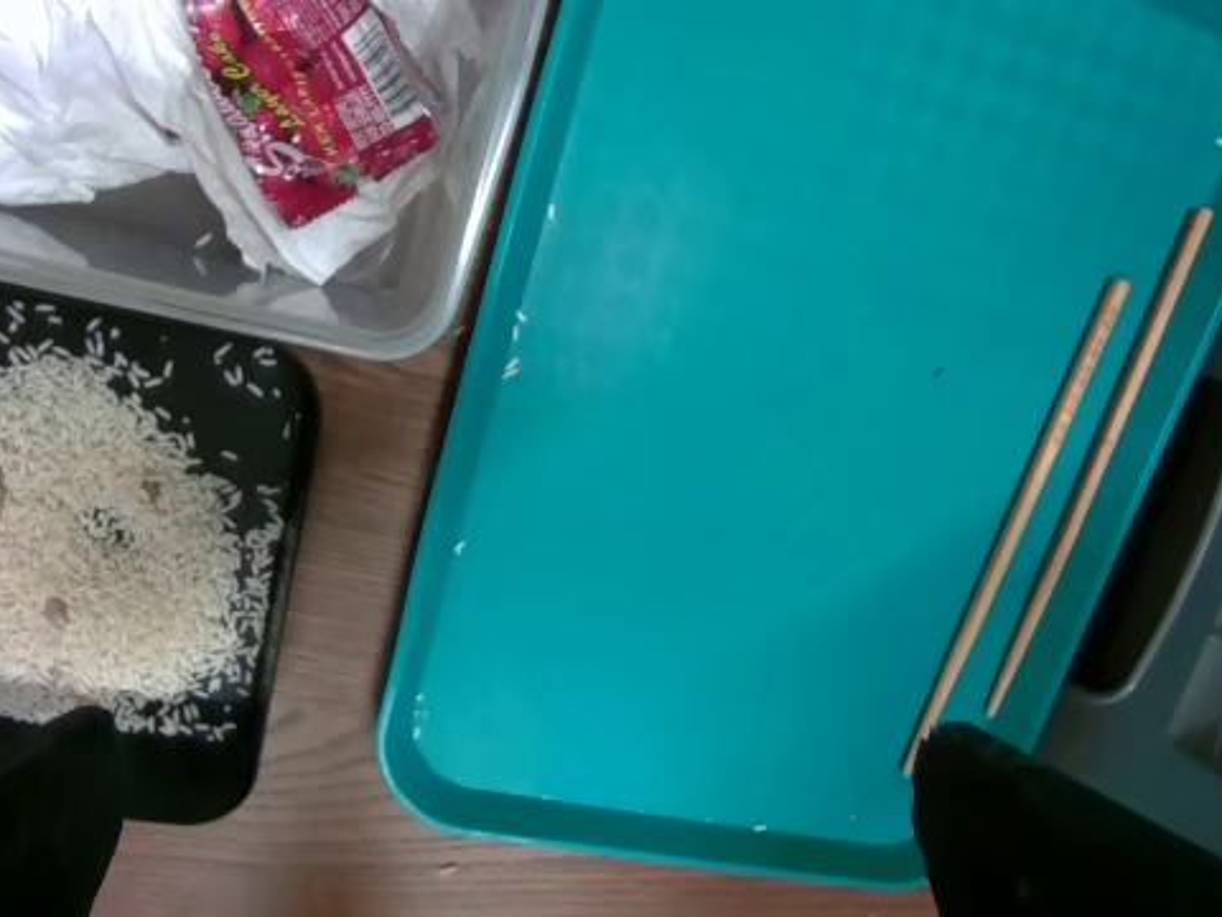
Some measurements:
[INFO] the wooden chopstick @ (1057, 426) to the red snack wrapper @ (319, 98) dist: 13 inches.
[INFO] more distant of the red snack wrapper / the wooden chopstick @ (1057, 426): The wooden chopstick.
